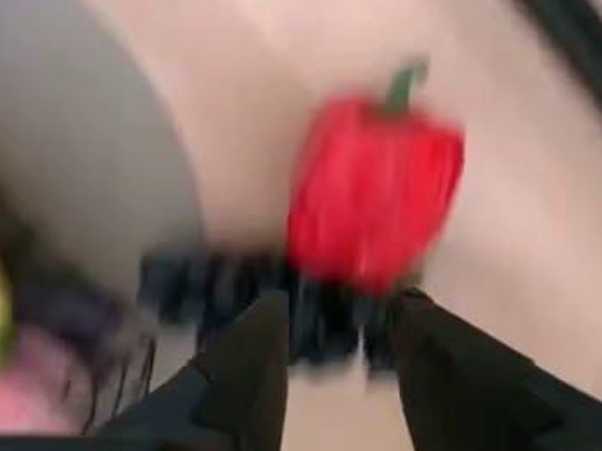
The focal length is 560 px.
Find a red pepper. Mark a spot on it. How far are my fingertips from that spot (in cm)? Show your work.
Where the fingertips would meet: pixel (345, 316), depth: about 10.9 cm
Red pepper: pixel (379, 166), depth: about 23.1 cm
Ahead = object depth - fingertip depth = 23.1 - 10.9 = 12.2 cm
Right of the fingertips: about 2.6 cm
Down from the fingertips: about -4.1 cm
Straight-line distance = sqrt(ahead^2 + right^2 + down^2) = sqrt(12.2^2 + 2.6^2 + (-4.1)^2) = 13.1 cm
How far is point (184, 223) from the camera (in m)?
0.293
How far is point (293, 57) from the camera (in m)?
0.267
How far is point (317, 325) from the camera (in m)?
0.259
